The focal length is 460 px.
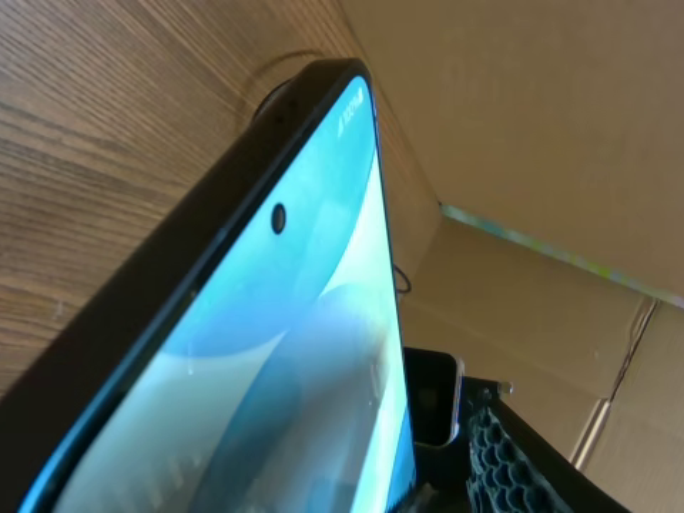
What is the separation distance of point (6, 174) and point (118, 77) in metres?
0.102

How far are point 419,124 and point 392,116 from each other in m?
0.043

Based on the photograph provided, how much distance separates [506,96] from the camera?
509 mm

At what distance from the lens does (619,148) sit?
492 millimetres

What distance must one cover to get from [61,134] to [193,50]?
12.5cm

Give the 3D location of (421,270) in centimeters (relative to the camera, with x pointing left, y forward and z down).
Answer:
(-17.9, 104.7, 3.1)

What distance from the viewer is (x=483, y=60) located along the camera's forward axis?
1.544 feet

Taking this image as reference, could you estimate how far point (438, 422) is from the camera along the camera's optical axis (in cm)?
20.4

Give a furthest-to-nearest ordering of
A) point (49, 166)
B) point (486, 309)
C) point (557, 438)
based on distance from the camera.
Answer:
1. point (486, 309)
2. point (557, 438)
3. point (49, 166)

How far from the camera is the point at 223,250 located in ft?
0.159

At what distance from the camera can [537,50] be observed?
41.8cm

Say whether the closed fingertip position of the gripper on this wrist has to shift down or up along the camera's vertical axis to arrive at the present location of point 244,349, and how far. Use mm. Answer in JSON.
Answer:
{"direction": "up", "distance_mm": 23}

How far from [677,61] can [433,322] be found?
716mm

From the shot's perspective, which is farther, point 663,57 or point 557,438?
point 557,438

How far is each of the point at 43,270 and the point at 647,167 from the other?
0.588 m

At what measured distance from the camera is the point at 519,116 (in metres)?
0.533

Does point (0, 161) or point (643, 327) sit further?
point (643, 327)

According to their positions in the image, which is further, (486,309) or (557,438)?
(486,309)

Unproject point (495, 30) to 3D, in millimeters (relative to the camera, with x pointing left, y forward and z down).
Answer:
(-141, 422, -208)

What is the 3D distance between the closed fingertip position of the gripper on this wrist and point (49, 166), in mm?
319

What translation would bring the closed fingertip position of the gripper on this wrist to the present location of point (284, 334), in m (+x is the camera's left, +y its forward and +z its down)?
(0.008, -0.032, -0.023)

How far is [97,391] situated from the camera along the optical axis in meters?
0.039

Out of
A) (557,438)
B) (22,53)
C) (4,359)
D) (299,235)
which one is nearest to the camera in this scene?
(299,235)

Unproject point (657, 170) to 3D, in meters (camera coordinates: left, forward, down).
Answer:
(-0.343, 0.493, -0.093)

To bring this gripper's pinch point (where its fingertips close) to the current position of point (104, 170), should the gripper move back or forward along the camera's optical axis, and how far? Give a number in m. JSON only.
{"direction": "forward", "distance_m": 0.261}

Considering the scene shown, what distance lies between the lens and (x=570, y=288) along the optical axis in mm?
934

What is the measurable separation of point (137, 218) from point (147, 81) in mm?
112
